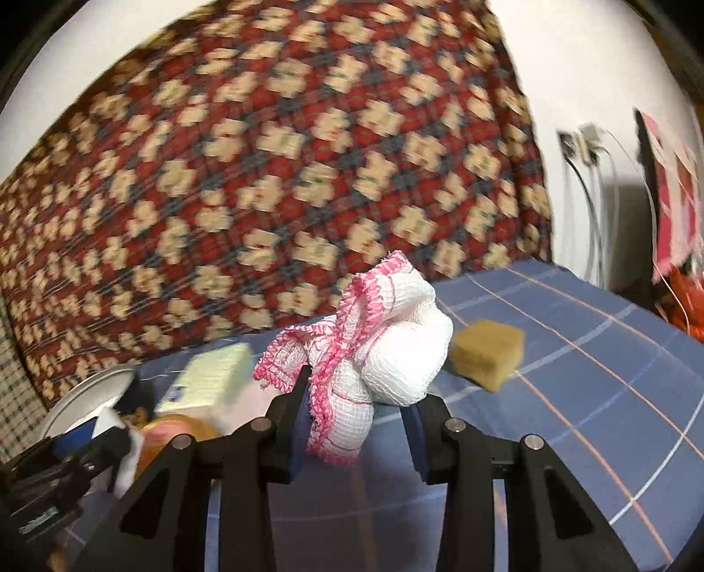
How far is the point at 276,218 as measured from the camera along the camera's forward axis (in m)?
0.433

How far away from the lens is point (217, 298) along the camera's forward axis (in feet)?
1.522

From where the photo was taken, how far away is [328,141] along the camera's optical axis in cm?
39.9

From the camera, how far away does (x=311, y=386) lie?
101 millimetres

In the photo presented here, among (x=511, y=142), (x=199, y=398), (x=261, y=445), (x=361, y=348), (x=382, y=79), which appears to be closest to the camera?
(x=261, y=445)

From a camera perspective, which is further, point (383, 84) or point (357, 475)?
point (383, 84)

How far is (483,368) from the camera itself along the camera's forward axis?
0.227 m

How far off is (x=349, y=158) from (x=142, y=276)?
45.6 centimetres

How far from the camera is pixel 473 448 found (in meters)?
0.063

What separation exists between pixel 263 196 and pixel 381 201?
8.10 inches

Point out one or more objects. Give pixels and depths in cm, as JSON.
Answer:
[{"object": "tan sponge", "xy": [488, 353], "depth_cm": 22.3}]

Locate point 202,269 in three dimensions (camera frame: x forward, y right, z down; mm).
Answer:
(435, -279, -62)

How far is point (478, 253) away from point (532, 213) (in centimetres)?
15.7

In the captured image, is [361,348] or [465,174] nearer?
[361,348]

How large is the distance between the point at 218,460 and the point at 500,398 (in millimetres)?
238

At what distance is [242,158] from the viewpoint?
0.379 meters

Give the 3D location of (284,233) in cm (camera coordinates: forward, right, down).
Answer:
(44.6, -12.3, -12.1)

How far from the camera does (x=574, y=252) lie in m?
0.534
